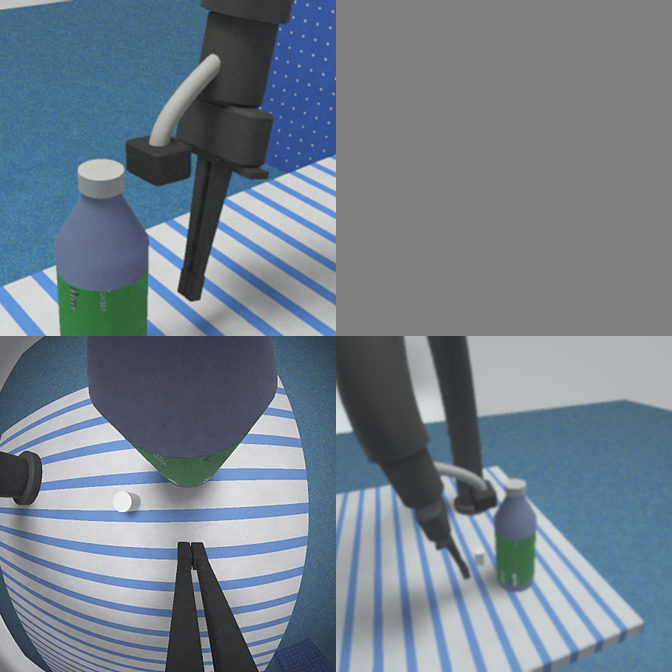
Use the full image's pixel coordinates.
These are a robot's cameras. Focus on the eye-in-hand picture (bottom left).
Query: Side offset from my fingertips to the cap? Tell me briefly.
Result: Roughly 5.5 centimeters to the left for the cap.
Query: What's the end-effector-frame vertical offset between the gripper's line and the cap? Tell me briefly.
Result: 3.0 centimeters up relative to the gripper axis.
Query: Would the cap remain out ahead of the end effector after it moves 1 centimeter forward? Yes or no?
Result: Yes.
